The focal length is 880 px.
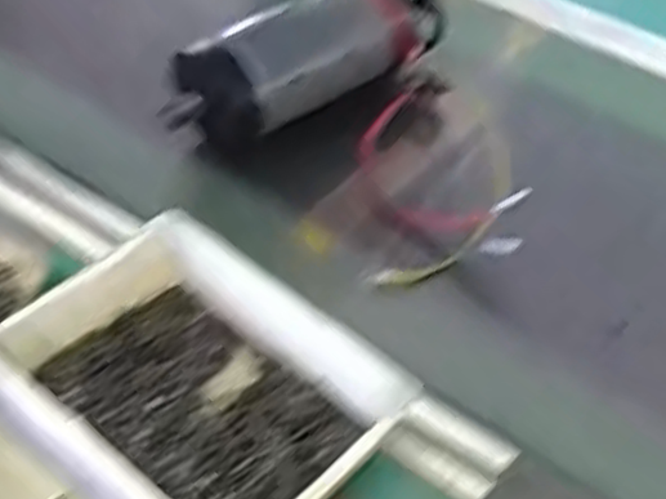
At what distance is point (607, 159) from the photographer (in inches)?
26.48

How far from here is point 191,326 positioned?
555mm

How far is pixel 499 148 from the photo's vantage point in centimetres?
67.2

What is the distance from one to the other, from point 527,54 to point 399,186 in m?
0.20

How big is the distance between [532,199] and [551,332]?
118 millimetres

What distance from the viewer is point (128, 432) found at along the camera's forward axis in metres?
0.49

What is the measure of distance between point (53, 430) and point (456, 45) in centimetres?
46.2

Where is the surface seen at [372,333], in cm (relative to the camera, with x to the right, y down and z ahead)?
(2.6, 5.4, 56.6)

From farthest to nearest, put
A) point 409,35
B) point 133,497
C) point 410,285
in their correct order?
1. point 409,35
2. point 410,285
3. point 133,497

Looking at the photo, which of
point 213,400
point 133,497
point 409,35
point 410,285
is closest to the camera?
point 133,497

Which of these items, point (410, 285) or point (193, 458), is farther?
point (410, 285)

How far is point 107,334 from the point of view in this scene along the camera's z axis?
1.776 feet

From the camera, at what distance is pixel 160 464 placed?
1.554ft

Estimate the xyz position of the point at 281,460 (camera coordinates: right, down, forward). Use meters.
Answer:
(-0.028, 0.116, 0.477)

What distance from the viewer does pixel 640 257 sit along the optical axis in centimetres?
60.8

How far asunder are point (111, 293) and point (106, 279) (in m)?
0.01

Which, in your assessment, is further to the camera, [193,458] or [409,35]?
[409,35]

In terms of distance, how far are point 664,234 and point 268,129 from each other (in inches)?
11.75

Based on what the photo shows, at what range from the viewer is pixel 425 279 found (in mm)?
591

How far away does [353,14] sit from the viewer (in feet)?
2.28

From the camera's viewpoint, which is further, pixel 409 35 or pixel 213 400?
pixel 409 35

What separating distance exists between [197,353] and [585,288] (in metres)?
0.26

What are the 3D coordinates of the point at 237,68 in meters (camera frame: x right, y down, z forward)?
(-0.066, -0.125, 0.633)
